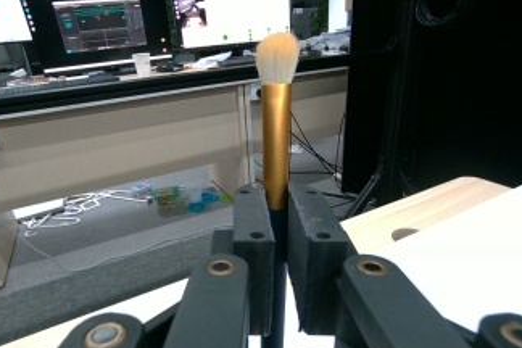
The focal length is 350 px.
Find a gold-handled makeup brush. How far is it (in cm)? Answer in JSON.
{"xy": [277, 47], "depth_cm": 9.8}
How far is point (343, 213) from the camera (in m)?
1.686
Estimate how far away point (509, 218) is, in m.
0.468
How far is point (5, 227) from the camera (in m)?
1.684
